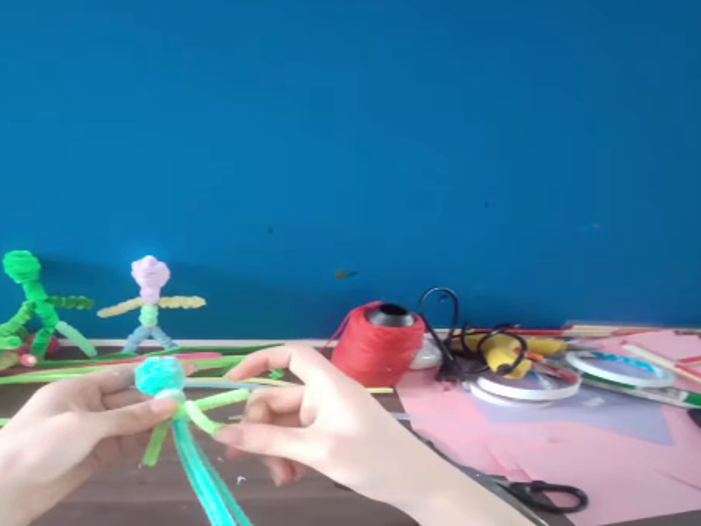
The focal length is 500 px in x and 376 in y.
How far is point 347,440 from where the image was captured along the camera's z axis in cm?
21.3

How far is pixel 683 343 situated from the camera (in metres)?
0.63

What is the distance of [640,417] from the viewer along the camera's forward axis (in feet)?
1.65

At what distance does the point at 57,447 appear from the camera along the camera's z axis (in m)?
0.17

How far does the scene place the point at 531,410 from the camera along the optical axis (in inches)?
18.88

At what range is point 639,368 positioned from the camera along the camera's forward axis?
1.906 ft

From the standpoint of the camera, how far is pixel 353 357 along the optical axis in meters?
0.46

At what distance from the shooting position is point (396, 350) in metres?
0.45

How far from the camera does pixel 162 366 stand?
23.9 centimetres
